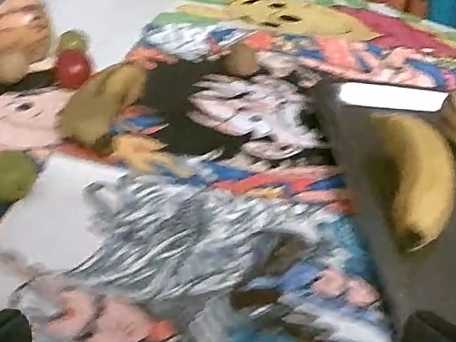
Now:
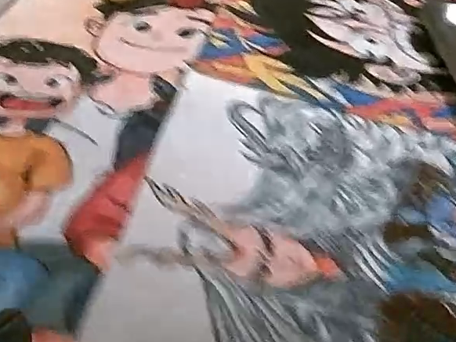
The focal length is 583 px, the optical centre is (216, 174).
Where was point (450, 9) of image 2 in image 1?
[346, 87]
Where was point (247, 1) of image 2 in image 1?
[133, 85]
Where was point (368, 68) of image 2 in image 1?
[247, 146]
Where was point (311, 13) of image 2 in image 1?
[196, 96]
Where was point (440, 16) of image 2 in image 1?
[332, 93]
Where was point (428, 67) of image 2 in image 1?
[311, 142]
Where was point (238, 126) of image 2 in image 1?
[93, 197]
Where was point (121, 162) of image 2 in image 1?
out of view
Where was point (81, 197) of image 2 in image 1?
out of view
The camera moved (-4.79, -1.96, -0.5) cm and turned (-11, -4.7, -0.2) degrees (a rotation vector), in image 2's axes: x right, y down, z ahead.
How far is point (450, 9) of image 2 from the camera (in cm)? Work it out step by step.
In image 1: (346, 87)
Lens distortion: too large to triangulate
Depth by eye ≈ 41.9 cm
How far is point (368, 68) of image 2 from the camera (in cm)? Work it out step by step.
In image 1: (247, 146)
Lens distortion: too large to triangulate
Depth by eye ≈ 35.5 cm
